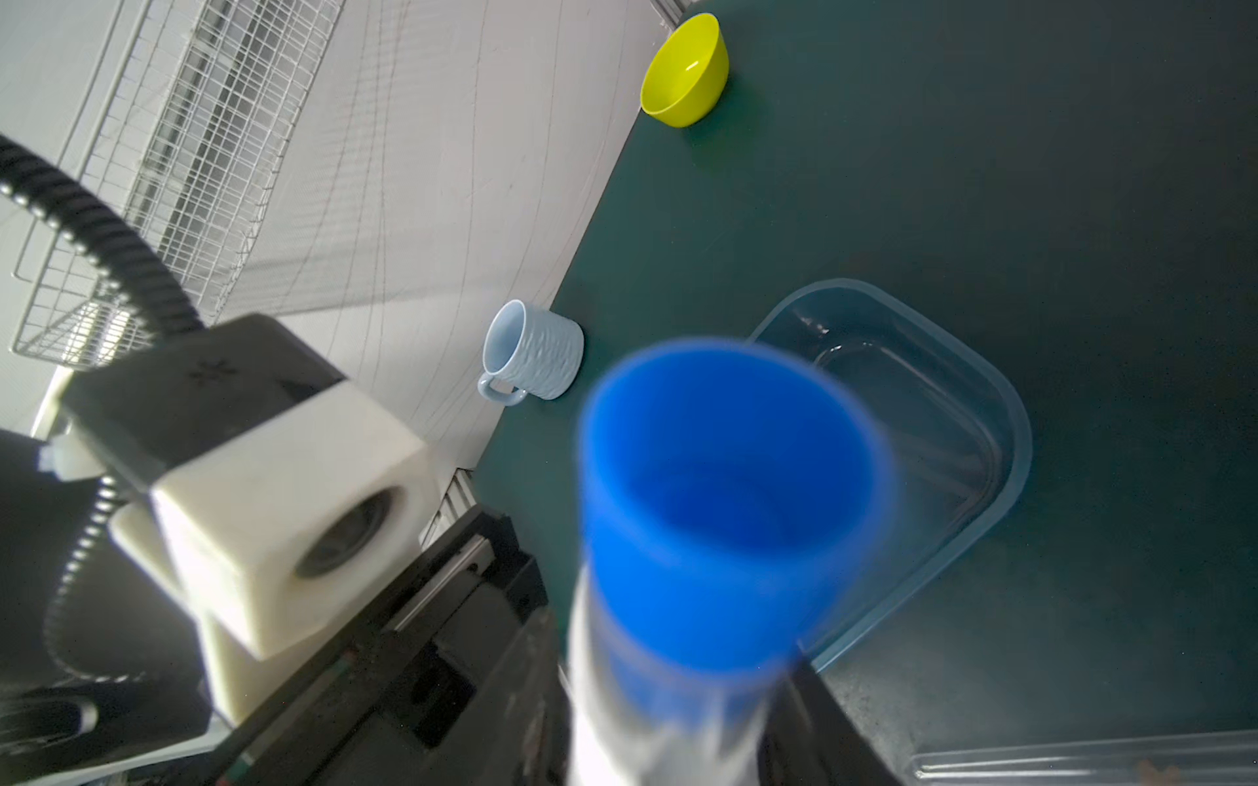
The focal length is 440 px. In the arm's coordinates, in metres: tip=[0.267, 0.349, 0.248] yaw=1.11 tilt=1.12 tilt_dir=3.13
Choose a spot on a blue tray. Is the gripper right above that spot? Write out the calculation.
Blue tray: pixel (950, 411)
Spot straight below the gripper: (918, 635)
Gap right in the image ~ 0.048 m
Gap up in the image ~ 0.114 m
Image right, in the arm's axes = (cos(yaw), sin(yaw)) = (cos(1.11), sin(1.11)) = (0.445, 0.896)
Image up, in the arm's axes = (-sin(yaw), cos(yaw)) = (-0.896, 0.445)
Move = gap right * image right + gap up * image up = 0.048 * (0.445, 0.896) + 0.114 * (-0.896, 0.445) = (-0.081, 0.094) m
New position = tip + move = (0.267, 0.349) + (-0.081, 0.094) = (0.186, 0.443) m
Distance to move = sqrt((-0.081)**2 + 0.094**2) = 0.124 m
Lined up (within 0.02 m)? 0.124 >= 0.02, so no
